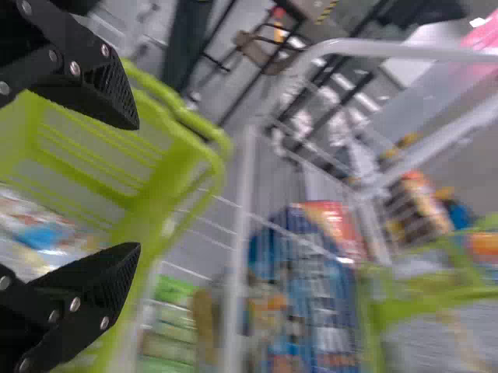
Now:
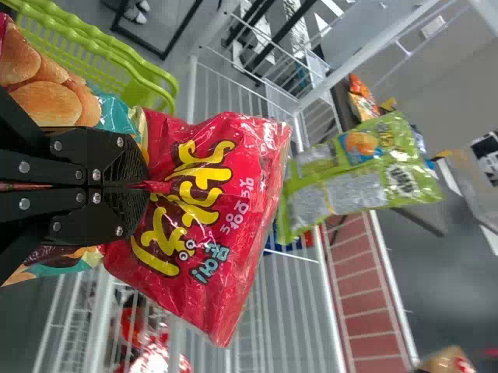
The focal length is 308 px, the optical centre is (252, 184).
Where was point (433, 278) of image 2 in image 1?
out of view
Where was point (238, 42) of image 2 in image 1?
[279, 130]
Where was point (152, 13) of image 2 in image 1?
[202, 104]
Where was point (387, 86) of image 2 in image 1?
[442, 174]
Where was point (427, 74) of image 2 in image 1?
[489, 162]
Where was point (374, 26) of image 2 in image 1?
[420, 116]
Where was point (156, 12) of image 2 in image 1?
[205, 102]
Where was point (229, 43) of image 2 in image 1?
[271, 131]
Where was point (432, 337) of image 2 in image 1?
out of view
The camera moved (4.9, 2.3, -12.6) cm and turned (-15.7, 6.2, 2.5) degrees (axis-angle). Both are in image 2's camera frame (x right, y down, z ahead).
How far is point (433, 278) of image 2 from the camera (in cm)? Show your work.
Same point in image 1: out of view, so can't triangulate
Depth: about 297.4 cm
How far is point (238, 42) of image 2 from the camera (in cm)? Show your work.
Same point in image 1: (279, 130)
Lens distortion: small
Corrected for the turn = (279, 130) rotated by (15.7, -6.2, -2.5) degrees = (242, 36)
Disparity in y = 36 - 42 = -6 px, too small to triangulate
Depth: about 271.1 cm
